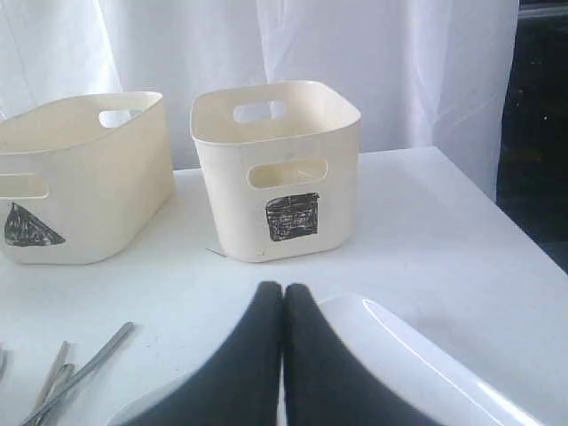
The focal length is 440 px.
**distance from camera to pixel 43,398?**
34.8 cm.

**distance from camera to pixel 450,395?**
31.1 cm.

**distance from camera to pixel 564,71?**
113.6 cm.

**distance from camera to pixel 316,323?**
9.3 cm.

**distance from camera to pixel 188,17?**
69.0 cm.

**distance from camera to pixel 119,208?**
50.9 cm.

